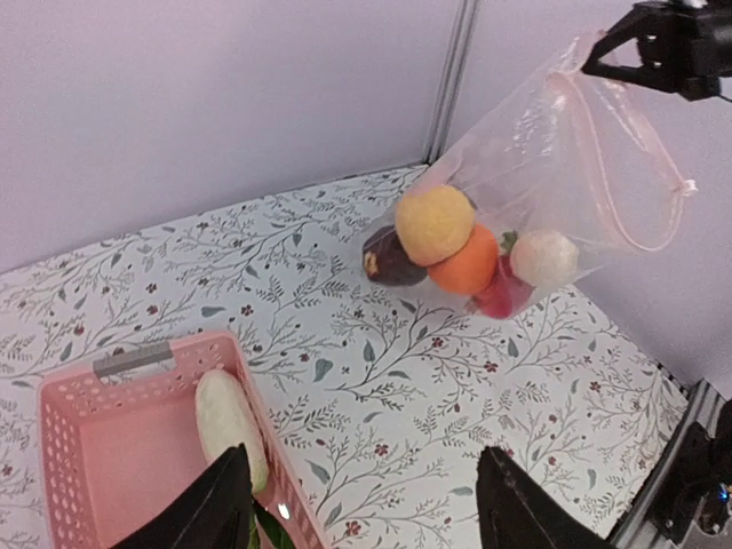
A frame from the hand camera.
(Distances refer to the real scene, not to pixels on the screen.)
What's the as-the-crow-flies distance from point (172, 128) to point (262, 243)? Roughly is fine. Don't use digits.
Twenty-two centimetres
Verify: point (607, 283) has smaller depth from the camera than point (292, 515). Answer yes or no.
No
Depth estimate for point (662, 252), please. Roughly is fine. Don't use digits.
Fifty centimetres
